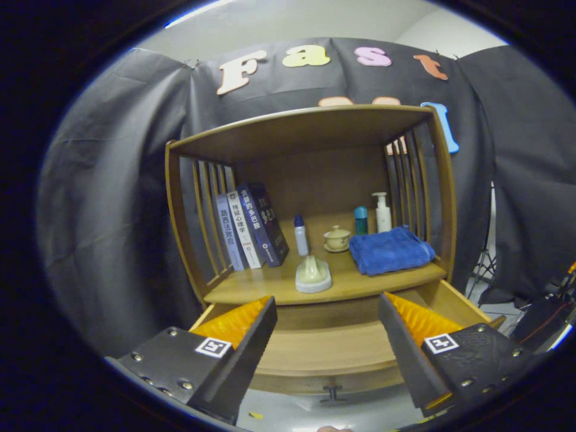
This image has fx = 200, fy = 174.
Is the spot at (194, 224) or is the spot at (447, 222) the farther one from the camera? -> the spot at (194, 224)
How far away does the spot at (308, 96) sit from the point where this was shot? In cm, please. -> 69.7cm
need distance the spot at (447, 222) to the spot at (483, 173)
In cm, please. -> 73.5cm
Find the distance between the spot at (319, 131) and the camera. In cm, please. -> 41.2cm
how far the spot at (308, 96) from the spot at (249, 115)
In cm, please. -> 26.7cm
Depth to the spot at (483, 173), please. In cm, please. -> 56.7cm
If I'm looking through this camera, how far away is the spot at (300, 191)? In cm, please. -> 66.7cm
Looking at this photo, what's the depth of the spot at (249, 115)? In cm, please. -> 75.9cm
